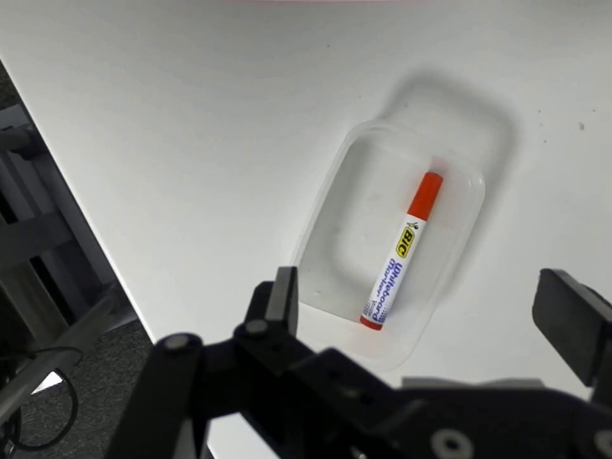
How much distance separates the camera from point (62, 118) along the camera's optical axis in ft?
1.091

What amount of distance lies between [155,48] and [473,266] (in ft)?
0.958

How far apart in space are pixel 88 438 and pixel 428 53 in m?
1.340

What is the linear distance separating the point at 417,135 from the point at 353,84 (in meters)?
0.062

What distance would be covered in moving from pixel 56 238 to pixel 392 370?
90.7 centimetres

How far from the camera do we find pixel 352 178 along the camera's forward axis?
357 mm

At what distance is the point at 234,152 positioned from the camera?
34.6cm

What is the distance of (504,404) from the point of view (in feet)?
0.307

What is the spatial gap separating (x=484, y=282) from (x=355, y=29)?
226mm

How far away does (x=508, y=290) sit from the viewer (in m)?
0.387

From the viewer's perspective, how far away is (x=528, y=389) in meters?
0.099

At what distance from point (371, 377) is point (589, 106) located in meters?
0.368

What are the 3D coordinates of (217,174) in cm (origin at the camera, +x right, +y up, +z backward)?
(-6.4, 4.0, -34.8)

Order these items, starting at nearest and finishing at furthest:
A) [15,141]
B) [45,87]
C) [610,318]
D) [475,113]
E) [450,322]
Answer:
[610,318], [45,87], [475,113], [450,322], [15,141]

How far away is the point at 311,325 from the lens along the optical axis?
37.8 centimetres

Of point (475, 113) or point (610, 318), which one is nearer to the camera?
point (610, 318)

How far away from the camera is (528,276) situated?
1.267 feet

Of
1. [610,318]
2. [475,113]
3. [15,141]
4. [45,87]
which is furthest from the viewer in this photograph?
[15,141]

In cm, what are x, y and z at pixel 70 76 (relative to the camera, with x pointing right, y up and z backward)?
(-15.8, 10.3, -32.8)

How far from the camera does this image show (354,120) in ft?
1.145

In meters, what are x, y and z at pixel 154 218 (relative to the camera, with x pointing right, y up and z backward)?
(-0.110, 0.008, -0.350)

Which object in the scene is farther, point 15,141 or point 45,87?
point 15,141
